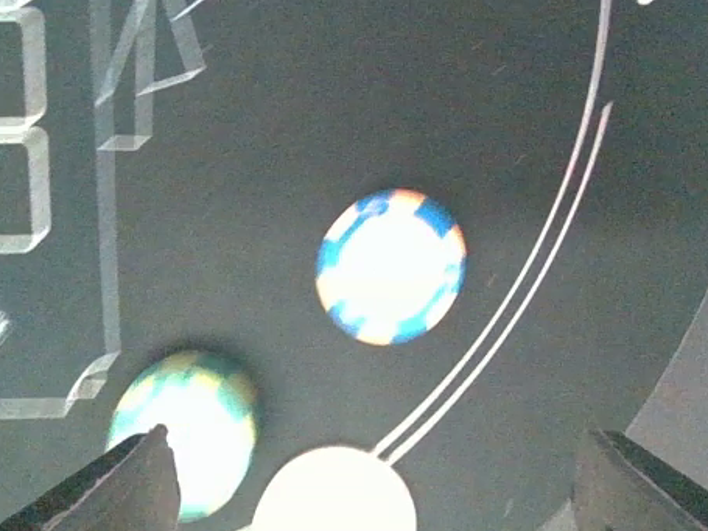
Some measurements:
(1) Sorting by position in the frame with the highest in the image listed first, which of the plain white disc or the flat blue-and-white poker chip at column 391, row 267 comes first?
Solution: The flat blue-and-white poker chip.
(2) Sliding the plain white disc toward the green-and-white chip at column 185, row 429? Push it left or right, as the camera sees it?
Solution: Left.
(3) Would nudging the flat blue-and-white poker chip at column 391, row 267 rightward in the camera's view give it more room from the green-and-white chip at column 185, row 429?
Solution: Yes.
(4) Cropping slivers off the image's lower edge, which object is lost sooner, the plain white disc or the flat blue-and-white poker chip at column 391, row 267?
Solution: The plain white disc.
